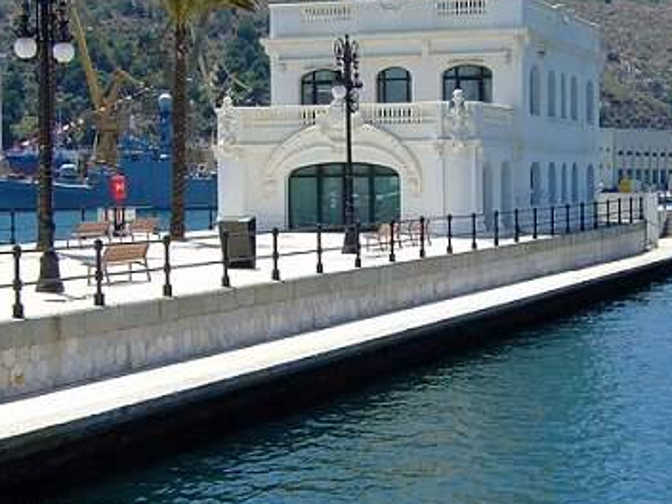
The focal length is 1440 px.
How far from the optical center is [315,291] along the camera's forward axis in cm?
2569

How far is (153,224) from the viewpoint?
3755cm

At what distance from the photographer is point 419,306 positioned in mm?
30181

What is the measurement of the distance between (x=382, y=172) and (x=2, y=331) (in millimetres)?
26896

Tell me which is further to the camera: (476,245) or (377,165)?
(377,165)

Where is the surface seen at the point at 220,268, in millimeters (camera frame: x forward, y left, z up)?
(29654, 2365, -331)

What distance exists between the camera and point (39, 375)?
18121 millimetres

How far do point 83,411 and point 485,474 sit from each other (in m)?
4.95

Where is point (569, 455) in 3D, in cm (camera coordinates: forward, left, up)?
(1882, -307, -267)

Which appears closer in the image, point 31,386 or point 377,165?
point 31,386

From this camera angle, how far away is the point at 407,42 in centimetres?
4612

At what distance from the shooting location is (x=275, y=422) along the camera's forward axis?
2095cm

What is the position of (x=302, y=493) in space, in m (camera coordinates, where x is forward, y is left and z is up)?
(16.84, 0.39, -2.81)

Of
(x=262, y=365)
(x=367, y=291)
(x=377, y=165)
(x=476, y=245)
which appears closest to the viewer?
(x=262, y=365)

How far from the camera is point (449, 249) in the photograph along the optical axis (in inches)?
1294

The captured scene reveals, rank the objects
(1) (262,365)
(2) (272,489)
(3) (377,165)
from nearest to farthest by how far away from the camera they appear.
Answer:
(2) (272,489) < (1) (262,365) < (3) (377,165)

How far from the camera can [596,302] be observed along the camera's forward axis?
39.0 metres

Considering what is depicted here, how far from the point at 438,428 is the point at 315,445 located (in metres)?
2.12

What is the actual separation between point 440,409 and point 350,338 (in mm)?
2540

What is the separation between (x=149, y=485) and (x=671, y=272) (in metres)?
35.0

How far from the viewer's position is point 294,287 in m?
24.8

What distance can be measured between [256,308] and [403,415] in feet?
10.7

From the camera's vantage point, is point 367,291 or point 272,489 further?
point 367,291
